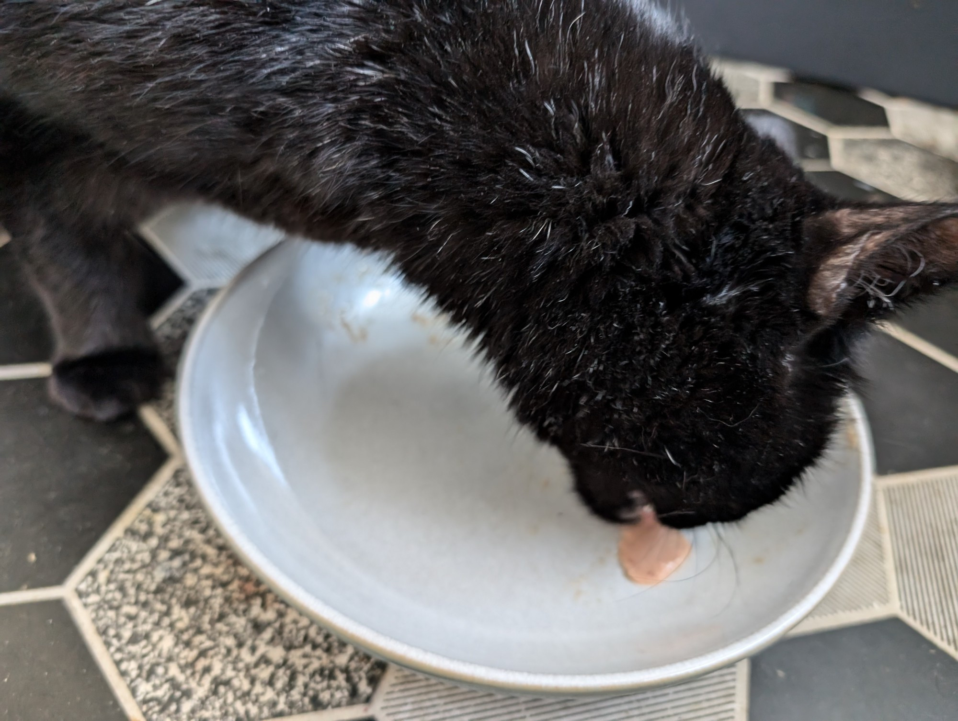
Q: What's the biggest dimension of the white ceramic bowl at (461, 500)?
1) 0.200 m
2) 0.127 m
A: 1
